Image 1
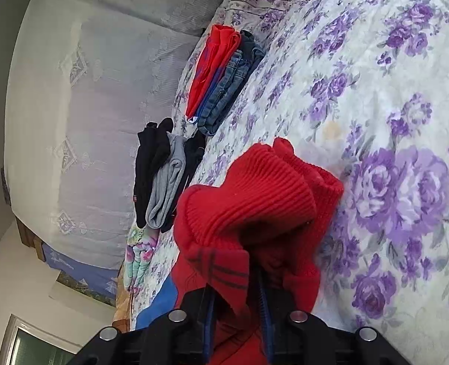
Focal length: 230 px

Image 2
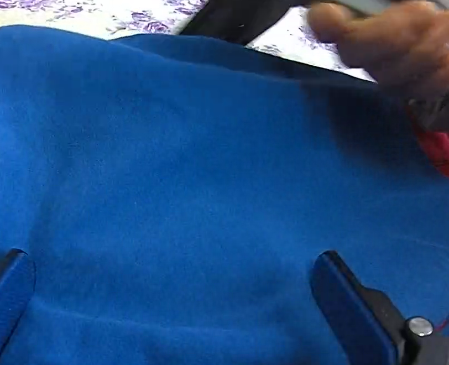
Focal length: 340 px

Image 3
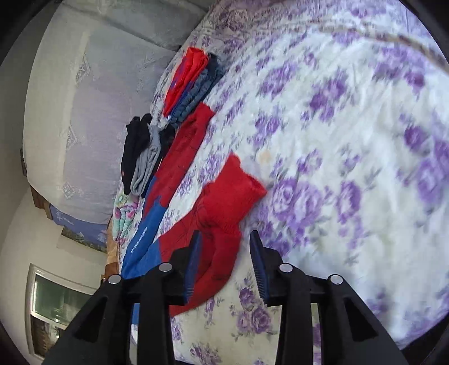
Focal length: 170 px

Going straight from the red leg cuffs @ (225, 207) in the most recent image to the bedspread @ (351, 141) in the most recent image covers 0.115 m.
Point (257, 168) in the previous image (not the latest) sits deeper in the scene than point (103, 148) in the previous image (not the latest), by 0.021 m.
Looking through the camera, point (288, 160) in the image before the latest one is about 0.145 m away.
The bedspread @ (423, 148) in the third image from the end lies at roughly 0.055 m from the camera.
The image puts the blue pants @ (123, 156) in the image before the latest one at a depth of 0.118 m.
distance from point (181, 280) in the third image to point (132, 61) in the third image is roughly 0.914 m
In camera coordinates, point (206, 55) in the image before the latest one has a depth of 0.153 m.
